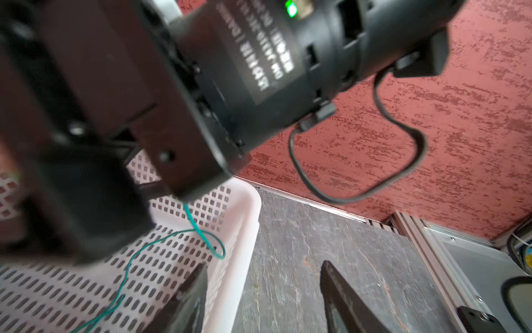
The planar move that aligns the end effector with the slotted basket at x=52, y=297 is 24cm left and 13cm down.
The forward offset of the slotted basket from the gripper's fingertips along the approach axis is 6cm.
